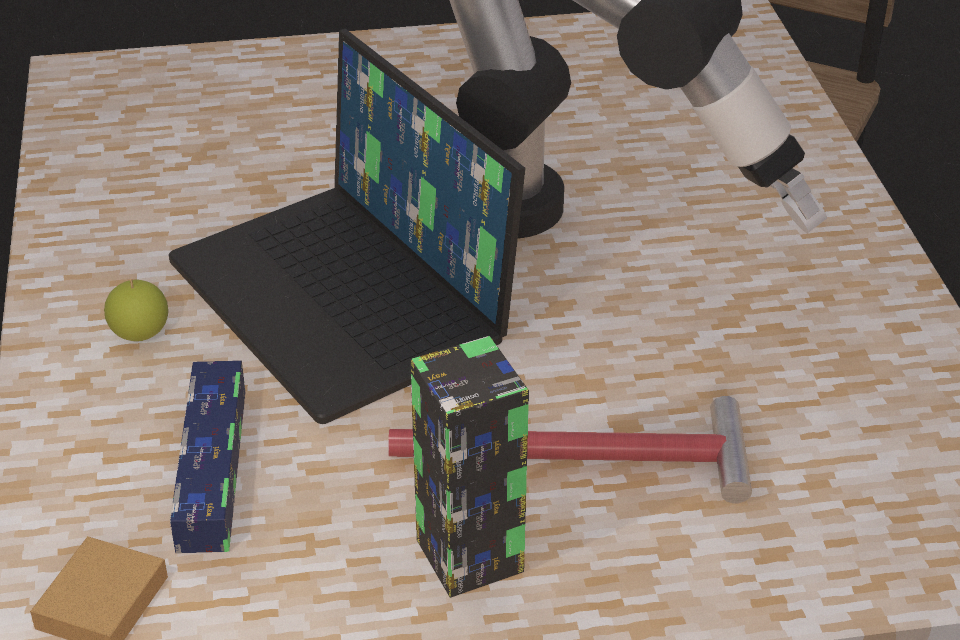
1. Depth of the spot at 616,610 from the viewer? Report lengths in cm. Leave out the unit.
131
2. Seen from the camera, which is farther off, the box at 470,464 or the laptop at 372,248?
laptop
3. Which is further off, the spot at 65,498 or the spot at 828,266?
spot at 828,266
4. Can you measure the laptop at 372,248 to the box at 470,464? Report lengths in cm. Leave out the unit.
48
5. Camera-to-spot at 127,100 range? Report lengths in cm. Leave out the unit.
192
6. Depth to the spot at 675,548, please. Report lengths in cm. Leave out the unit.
136
